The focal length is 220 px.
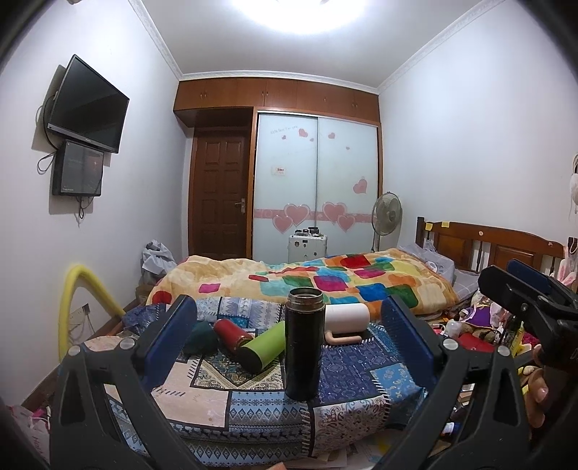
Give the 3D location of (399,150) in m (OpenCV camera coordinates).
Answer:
(1.200, -0.891, 2.095)

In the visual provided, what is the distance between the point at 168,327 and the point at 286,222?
7.875 ft

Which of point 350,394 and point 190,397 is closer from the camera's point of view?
point 190,397

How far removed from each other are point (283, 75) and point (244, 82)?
18.87 inches

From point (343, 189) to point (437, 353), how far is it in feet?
8.378

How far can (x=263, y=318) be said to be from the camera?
0.769 m

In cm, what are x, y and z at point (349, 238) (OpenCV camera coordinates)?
(70.5, 6.2, 254.1)

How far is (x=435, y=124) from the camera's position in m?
1.454

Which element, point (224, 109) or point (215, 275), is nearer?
point (215, 275)

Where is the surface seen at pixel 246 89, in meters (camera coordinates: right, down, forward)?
(-0.509, -1.704, 2.216)

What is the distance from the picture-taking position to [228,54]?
175.5 centimetres

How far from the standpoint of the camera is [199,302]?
780 mm

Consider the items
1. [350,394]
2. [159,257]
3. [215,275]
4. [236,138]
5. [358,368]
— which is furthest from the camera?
[236,138]

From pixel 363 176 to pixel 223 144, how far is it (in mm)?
1934

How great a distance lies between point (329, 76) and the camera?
7.279 ft

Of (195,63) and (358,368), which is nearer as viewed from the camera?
(358,368)

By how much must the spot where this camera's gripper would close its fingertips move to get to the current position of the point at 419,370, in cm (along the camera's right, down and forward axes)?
(5.4, 2.2, -6.4)

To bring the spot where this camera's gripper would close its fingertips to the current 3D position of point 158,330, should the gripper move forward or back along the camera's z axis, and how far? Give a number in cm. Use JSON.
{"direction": "back", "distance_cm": 5.6}

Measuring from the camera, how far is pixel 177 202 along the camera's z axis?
269.8 centimetres

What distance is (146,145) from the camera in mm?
1689

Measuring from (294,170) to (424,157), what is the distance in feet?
4.594

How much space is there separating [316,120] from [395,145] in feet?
3.127

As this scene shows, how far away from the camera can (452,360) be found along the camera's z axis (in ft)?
0.175

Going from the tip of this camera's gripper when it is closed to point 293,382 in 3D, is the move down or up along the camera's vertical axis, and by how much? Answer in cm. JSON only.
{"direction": "down", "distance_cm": 21.8}

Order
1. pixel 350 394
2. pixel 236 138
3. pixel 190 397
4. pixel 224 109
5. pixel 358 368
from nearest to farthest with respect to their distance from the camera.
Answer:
1. pixel 190 397
2. pixel 350 394
3. pixel 358 368
4. pixel 224 109
5. pixel 236 138

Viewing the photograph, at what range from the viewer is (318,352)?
0.315 m

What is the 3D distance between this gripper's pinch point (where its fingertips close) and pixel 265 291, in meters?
0.771
